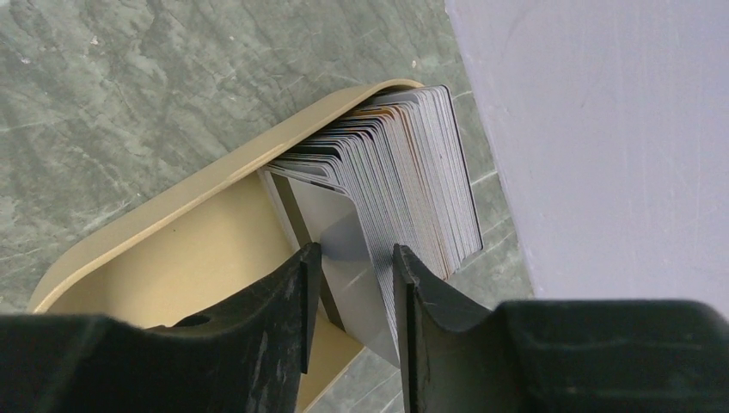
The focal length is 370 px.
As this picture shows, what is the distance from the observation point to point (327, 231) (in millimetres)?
146

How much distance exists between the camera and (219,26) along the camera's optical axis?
15.2 cm

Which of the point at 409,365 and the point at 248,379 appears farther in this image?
the point at 409,365

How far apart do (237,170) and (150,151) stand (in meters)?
0.045

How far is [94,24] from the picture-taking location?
127 mm

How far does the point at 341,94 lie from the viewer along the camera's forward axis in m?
0.171

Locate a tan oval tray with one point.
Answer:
(155, 232)

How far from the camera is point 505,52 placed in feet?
0.752

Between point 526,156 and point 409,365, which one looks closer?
point 409,365

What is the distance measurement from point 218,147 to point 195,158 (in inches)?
0.42

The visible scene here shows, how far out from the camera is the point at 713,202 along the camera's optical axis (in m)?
0.202

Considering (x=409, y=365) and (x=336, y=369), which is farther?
(x=336, y=369)

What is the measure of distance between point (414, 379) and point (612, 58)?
0.635 feet

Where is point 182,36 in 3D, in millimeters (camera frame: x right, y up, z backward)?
(-73, 65, -144)

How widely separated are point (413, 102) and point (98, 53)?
115 mm

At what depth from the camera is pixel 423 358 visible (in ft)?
0.238

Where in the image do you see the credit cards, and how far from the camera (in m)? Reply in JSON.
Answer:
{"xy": [413, 163], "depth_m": 0.147}

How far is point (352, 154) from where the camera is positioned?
132 millimetres

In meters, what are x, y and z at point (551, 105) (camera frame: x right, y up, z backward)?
(0.113, 0.062, -0.232)
